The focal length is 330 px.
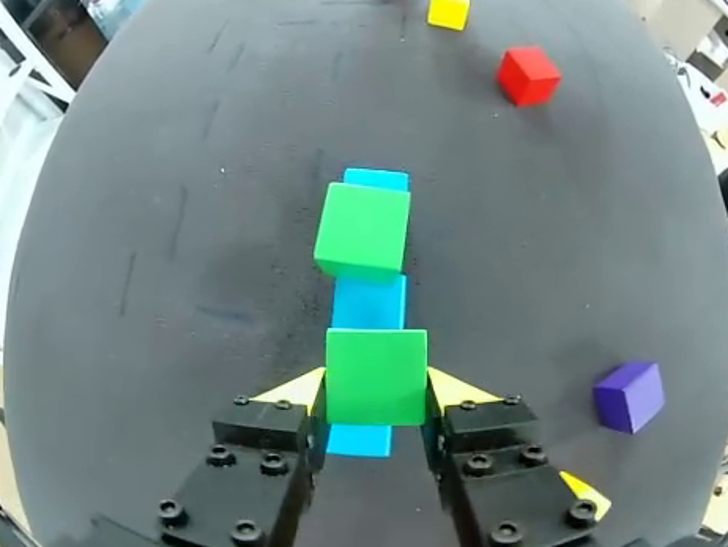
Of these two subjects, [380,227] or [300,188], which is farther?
[300,188]

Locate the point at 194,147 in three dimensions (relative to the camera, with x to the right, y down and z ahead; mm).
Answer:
(-116, -83, 193)

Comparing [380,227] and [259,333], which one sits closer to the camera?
[380,227]

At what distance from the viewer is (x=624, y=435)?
5.74 inches

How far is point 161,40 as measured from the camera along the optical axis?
0.739 feet

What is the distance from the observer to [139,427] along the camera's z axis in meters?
0.157

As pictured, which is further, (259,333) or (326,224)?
(259,333)

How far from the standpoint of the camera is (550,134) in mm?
188

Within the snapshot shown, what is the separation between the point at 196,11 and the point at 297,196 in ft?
0.885

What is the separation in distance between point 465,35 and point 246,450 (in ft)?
0.965

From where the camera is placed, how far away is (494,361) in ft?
0.529

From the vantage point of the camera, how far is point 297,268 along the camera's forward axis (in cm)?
17.5

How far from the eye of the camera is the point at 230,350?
0.547 ft

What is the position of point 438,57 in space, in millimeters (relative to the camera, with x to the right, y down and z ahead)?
(55, -158, 203)

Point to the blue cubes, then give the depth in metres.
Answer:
(371,301), 0.140 metres

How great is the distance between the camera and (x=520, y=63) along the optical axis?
16.6cm

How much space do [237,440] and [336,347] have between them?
0.143 ft

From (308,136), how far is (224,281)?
10.1cm
